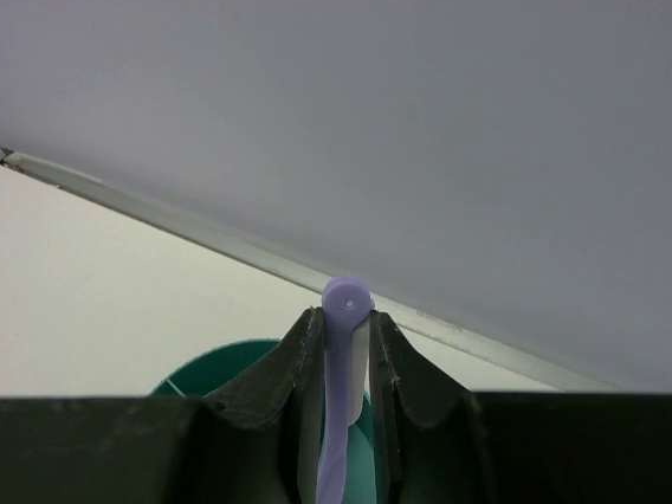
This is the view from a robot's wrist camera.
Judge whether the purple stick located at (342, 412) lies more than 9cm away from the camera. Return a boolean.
true

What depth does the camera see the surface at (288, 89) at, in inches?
13.0in.

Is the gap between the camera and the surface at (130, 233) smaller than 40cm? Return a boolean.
false

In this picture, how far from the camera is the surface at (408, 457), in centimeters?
About 4.7cm from the camera.

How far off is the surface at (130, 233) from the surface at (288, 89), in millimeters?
Best guess: 280mm.

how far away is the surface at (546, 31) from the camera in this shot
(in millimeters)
That's 220mm.

